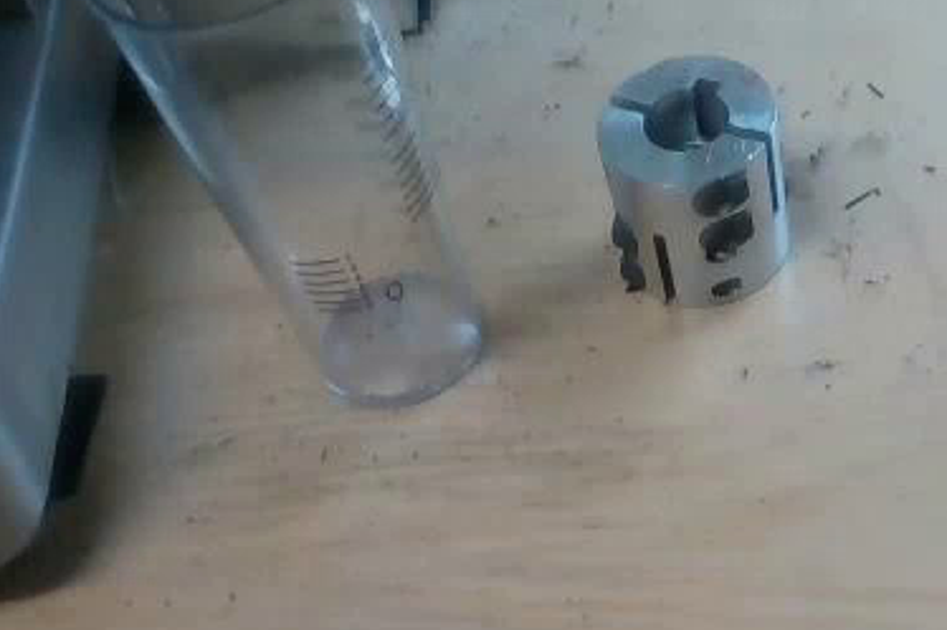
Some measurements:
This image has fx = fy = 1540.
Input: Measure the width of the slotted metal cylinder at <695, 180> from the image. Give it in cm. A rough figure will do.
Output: Somewhere near 4 cm.
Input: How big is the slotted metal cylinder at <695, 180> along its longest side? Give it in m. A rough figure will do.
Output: Looks like 0.06 m.
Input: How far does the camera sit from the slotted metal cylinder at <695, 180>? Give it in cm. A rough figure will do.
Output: It's about 33 cm away.
